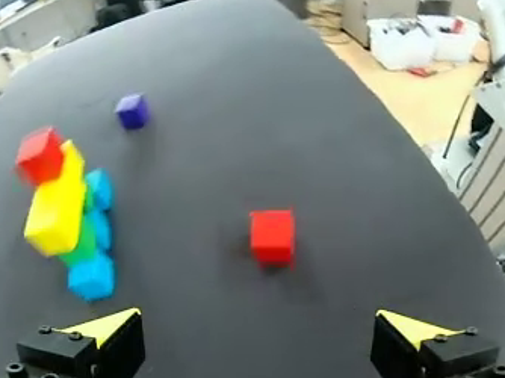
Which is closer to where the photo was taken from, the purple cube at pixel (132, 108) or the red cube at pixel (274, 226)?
the red cube
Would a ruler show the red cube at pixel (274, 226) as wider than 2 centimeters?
yep
